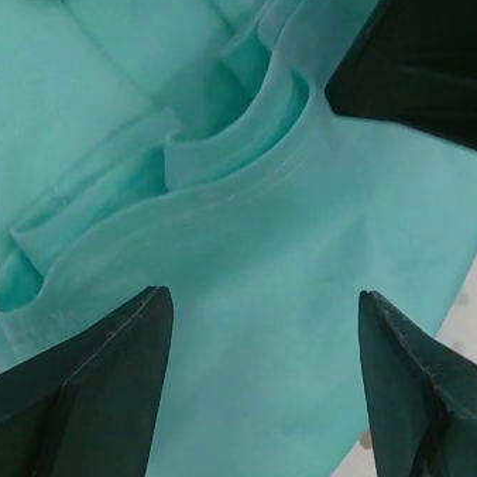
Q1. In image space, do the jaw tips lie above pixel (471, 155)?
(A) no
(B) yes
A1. A

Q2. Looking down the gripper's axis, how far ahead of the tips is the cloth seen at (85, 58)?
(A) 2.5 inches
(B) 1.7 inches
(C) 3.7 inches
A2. C

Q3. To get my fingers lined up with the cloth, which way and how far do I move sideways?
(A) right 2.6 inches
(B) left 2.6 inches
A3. B

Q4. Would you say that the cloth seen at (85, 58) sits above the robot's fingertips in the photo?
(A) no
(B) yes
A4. B

